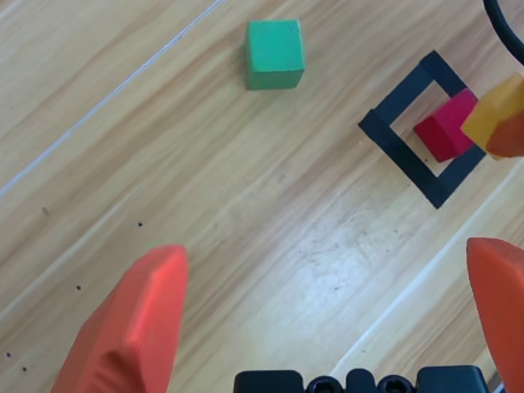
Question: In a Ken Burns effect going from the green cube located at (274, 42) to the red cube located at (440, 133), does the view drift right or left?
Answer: Right

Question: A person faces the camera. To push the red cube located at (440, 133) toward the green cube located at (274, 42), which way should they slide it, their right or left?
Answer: Right

